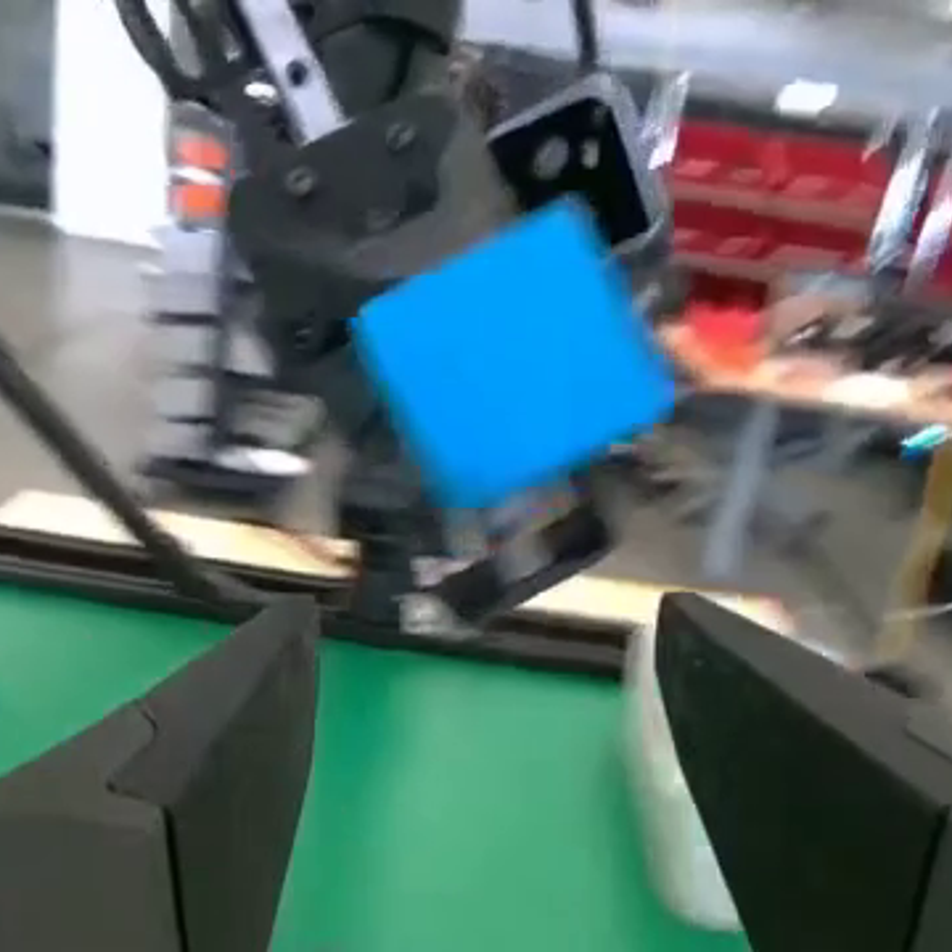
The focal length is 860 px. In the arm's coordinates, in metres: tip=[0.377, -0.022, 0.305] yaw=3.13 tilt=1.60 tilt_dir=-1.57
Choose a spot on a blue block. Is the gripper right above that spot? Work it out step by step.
Blue block: at (511, 358)
Where the gripper would land: (485, 625)
Gap right in the picture: about -0.003 m
Gap up in the picture: about 0.007 m
Picture right, in the arm's axes = (cos(yaw), sin(yaw)) = (cos(3.13), sin(3.13)) = (-1.000, 0.012)
Picture up, in the arm's axes = (-sin(yaw), cos(yaw)) = (-0.012, -1.000)
Move = gap right * picture right + gap up * picture up = -0.003 * (-1.000, 0.012) + 0.007 * (-0.012, -1.000) = (0.003, -0.007) m
Target = tip + move = (0.377, -0.022) + (0.003, -0.007) = (0.380, -0.029) m
Distance to move = sqrt(0.003^2 + (-0.007)^2) = 0.008 m
Lined up (within 0.02 m)? 0.008 < 0.02, so yes
